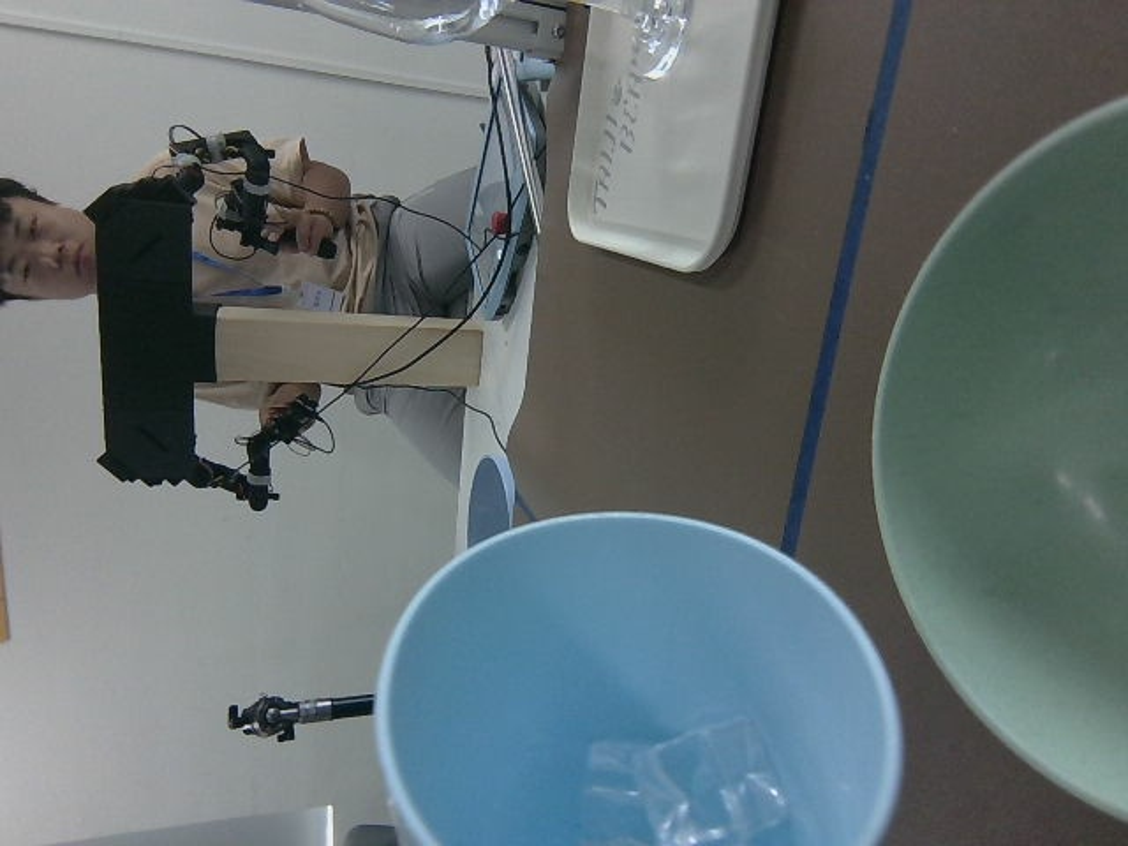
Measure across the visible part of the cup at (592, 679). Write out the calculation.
Real span ≈ 9.7 cm
Opposite edges: (379, 679), (887, 679)
Apparent span = 887 − 379 = 508 px
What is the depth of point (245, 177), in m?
1.244
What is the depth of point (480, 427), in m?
1.306
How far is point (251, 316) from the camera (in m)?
1.200
